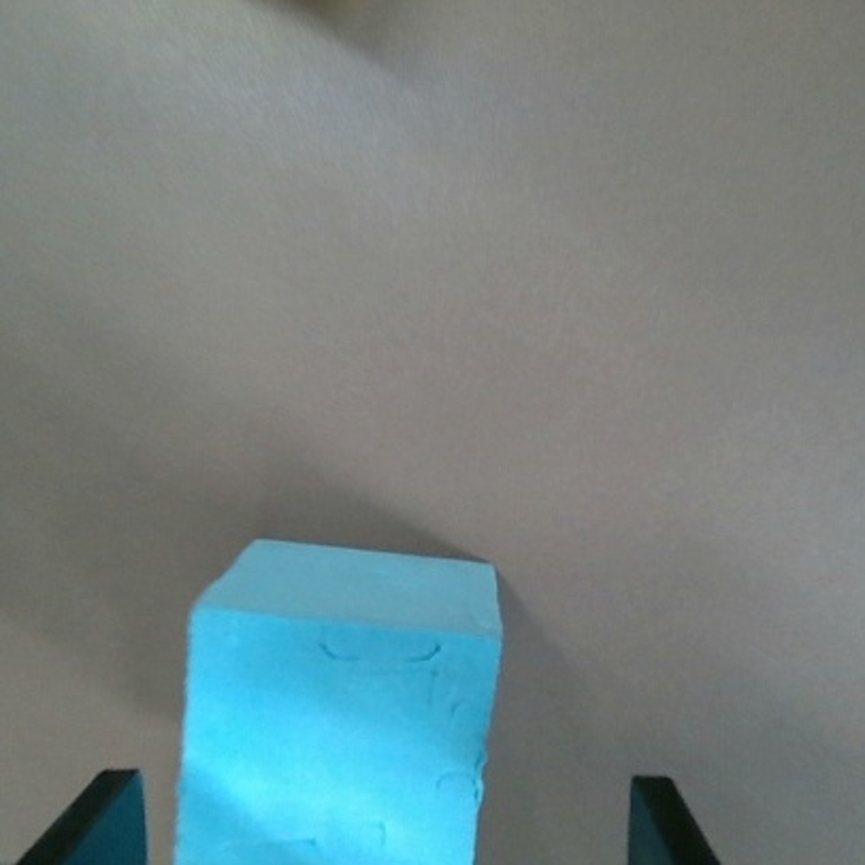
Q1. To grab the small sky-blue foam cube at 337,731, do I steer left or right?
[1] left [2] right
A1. 1

